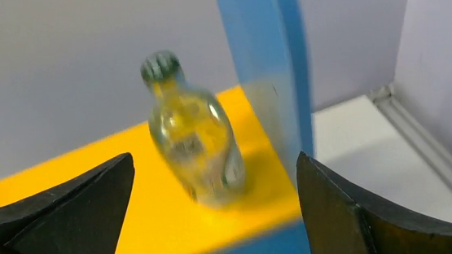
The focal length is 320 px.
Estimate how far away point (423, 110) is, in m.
0.67
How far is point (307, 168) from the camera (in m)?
0.13
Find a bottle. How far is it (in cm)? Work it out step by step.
Pixel: (190, 126)
Edges: (158, 150), (222, 107)
Apparent size = sqrt((222 - 158)^2 + (150 - 107)^2) = 77 px
Real size: about 6.1 cm
Depth = focal length * real size / apparent size = 320 * 6.1 / 77 = 25.4 cm
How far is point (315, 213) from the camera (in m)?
0.12
